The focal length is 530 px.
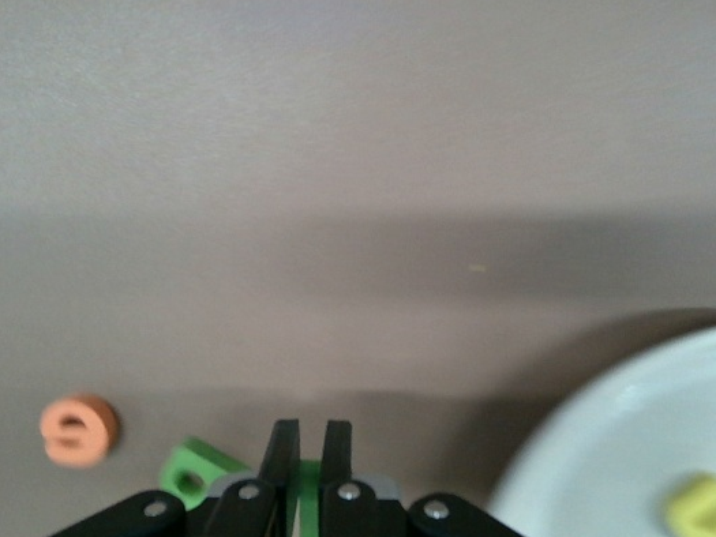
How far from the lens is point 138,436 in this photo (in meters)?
0.202

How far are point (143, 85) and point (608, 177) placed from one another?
0.161 metres

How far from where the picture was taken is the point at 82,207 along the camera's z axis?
0.610 ft

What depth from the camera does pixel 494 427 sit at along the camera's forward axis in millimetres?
196

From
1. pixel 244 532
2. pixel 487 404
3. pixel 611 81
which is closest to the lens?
pixel 244 532

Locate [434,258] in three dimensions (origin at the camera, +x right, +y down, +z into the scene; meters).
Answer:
(0.027, -0.004, 0.185)

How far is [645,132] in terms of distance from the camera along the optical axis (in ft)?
0.575

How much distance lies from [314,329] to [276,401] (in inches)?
1.26

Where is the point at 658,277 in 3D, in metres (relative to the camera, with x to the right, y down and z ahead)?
(0.104, 0.003, 0.184)

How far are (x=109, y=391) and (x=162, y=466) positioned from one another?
0.118 feet

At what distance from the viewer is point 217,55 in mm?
175

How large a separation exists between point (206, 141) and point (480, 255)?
0.337 ft

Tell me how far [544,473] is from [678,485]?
2.16 inches

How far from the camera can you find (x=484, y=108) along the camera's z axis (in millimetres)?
175

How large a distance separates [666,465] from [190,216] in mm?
192

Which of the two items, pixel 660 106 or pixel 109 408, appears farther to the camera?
pixel 109 408

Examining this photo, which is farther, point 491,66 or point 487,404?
point 487,404

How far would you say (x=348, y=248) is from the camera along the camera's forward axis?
0.186 metres

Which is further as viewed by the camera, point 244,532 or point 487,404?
point 487,404

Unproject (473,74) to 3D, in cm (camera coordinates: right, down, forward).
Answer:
(3.8, -6.4, 17.4)

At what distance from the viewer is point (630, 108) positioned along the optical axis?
17.4 centimetres

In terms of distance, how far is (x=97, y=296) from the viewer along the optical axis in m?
0.192

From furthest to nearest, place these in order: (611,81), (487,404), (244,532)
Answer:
(487,404), (611,81), (244,532)
